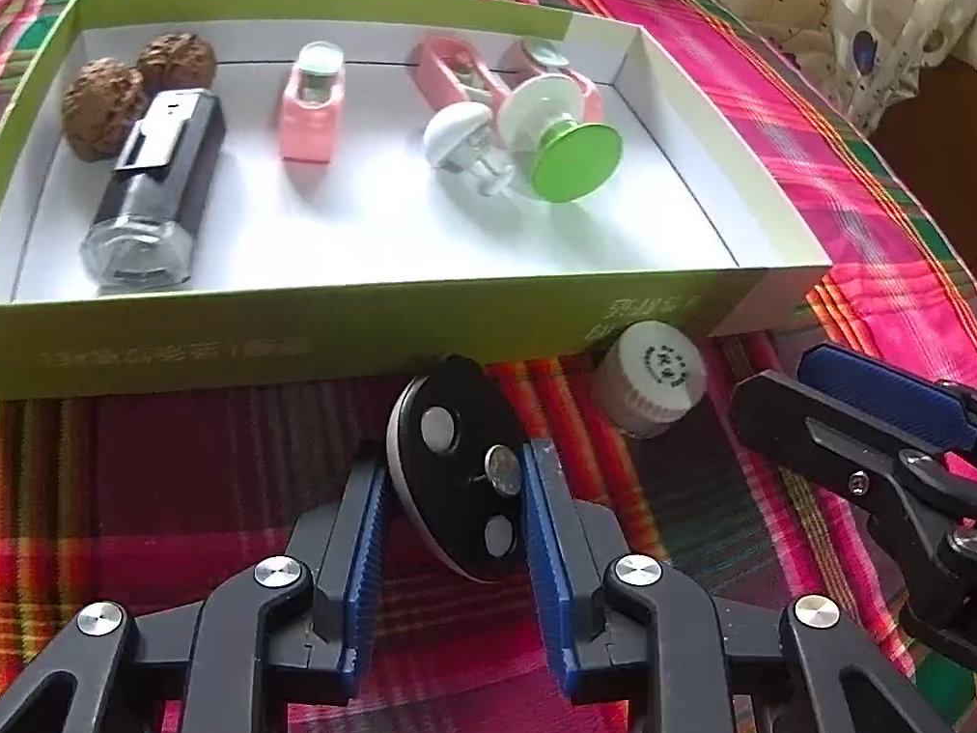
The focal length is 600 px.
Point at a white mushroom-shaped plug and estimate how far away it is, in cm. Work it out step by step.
Location: (461, 139)
Edges: (432, 165), (495, 140)
Apparent size = sqrt((495 - 432)^2 + (165 - 140)^2) = 68 px
True size: about 2.2 cm
Depth = focal length * true size / apparent size = 600 * 2.2 / 68 = 19.4 cm
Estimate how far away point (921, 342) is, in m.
0.219
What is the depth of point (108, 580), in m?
0.099
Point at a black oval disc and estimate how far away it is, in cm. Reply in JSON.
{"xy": [451, 414], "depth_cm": 11.7}
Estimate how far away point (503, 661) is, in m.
0.109
